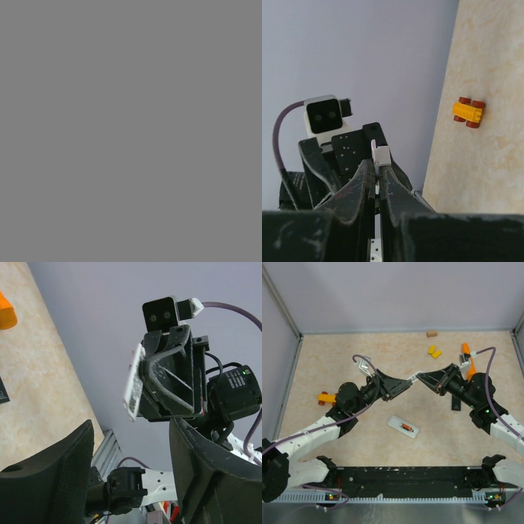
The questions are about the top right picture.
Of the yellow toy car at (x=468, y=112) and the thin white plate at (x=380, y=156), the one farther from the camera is the yellow toy car.
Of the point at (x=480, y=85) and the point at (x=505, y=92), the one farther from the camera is the point at (x=480, y=85).
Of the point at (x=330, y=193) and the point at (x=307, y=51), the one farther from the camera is the point at (x=307, y=51).
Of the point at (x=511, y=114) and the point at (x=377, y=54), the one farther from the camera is the point at (x=377, y=54).
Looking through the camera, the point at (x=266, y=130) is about 72.2 centimeters away.
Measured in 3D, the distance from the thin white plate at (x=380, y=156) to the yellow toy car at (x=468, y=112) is 44.8 centimeters.
